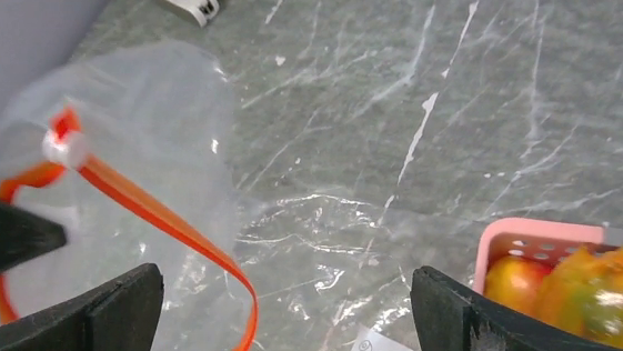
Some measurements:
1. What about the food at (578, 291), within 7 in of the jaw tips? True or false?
true
